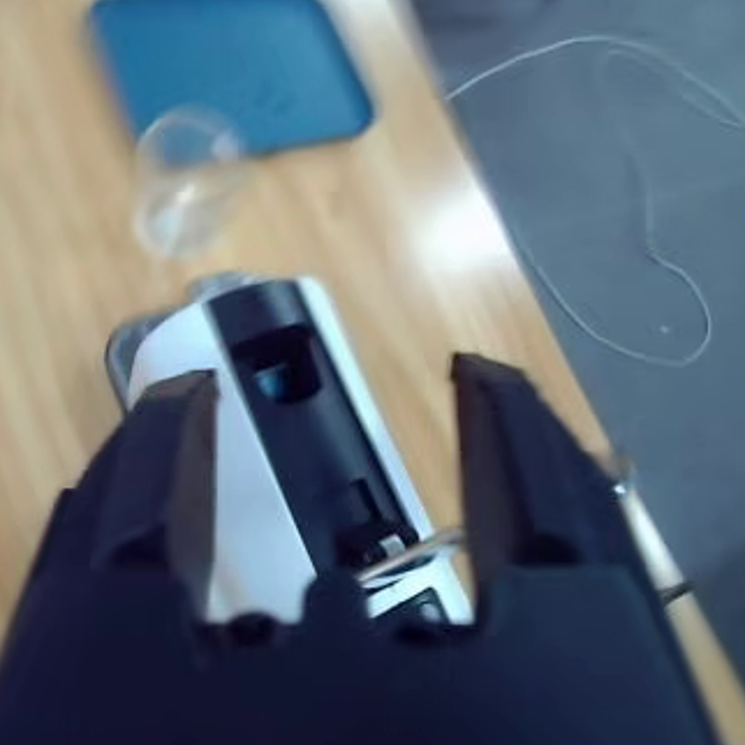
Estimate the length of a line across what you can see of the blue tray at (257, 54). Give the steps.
Physical size: about 23.0 cm
Opposite edges: (113, 78), (353, 63)
Apparent size = sqrt((353 - 113)^2 + (78 - 63)^2) = 240 px
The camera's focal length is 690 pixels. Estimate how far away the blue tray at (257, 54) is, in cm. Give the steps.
Depth = focal length * physical size / apparent size = 690 * 23.0 / 240 = 66.1 cm
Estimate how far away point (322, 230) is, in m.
0.607
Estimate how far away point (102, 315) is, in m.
0.516
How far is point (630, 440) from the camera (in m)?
1.645
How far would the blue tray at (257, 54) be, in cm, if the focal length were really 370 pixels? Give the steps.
Depth = focal length * physical size / apparent size = 370 * 23.0 / 240 = 35.5 cm
